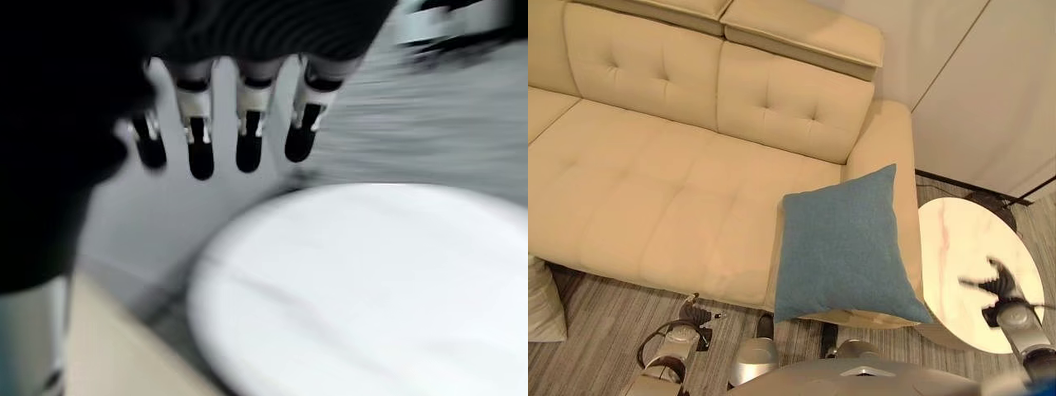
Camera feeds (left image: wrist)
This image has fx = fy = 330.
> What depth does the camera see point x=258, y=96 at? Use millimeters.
I'd say 143 mm.
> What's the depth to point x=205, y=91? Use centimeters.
13.9 cm, roughly.
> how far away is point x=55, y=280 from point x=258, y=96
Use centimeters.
They're about 10.5 cm apart.
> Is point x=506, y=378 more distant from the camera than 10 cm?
yes
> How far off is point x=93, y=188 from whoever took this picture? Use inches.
Roughly 2.4 in from the viewpoint.
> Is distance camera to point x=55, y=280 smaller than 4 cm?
no
